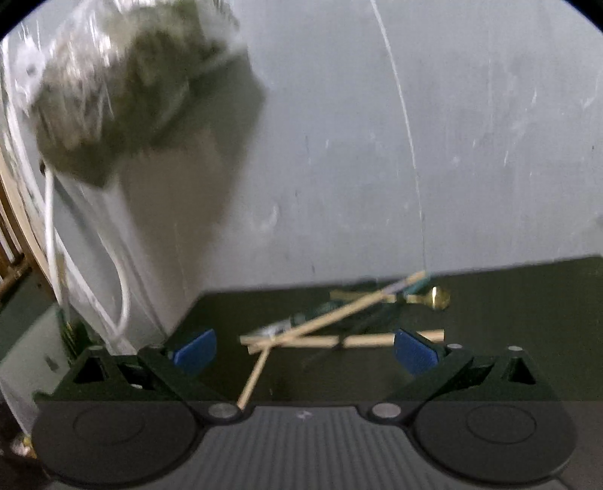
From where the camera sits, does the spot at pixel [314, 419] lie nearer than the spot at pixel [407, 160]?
Yes
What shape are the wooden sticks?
Long, thin and straight
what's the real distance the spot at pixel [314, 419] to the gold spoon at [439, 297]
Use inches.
Approximately 11.7 inches
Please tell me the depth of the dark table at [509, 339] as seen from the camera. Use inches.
Approximately 8.8 inches
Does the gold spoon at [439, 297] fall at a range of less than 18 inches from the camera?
Yes
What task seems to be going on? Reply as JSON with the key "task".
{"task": "picking up or sorting utensils and sticks on a table"}
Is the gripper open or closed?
The gripper is open.
